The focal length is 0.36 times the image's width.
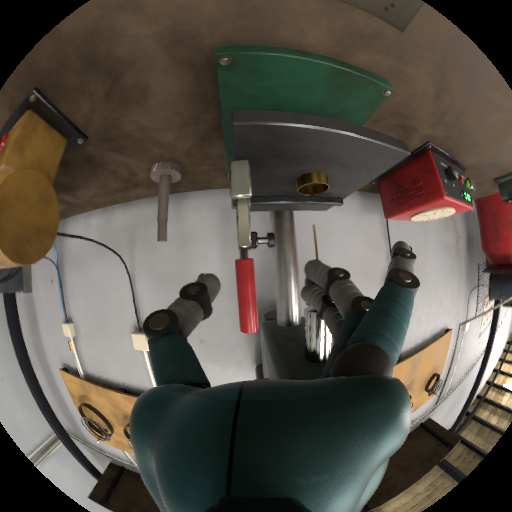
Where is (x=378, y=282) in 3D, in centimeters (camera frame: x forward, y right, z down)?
(63.9, 50.7, 11.0)

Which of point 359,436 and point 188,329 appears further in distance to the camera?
point 188,329

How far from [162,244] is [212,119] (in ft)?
1.484

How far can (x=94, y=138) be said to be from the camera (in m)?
0.215

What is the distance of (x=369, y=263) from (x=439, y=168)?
1.495 feet

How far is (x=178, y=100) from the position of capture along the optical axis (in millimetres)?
205

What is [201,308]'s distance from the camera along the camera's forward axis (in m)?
0.116

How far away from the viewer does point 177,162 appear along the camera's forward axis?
398mm

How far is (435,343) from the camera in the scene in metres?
0.609

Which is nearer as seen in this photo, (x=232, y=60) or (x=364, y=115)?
(x=232, y=60)

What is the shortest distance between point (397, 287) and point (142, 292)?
0.701m

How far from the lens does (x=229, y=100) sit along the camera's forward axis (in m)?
0.202

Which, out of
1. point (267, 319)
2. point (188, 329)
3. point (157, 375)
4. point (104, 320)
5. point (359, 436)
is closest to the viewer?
point (359, 436)

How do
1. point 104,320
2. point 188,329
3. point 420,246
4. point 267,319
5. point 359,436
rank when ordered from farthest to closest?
point 420,246
point 104,320
point 267,319
point 188,329
point 359,436

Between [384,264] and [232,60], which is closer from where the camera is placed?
[232,60]

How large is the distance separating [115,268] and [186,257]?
1.019 ft

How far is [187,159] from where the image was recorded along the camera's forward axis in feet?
1.292

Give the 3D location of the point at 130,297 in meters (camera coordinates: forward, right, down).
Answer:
(0.562, -0.467, 0.154)

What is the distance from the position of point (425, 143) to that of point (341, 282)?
507mm

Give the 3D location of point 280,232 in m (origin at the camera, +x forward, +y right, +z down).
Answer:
(0.417, 0.056, -0.054)

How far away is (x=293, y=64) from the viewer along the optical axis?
0.448 feet

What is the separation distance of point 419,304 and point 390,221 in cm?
46.7

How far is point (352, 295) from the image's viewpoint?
0.303ft
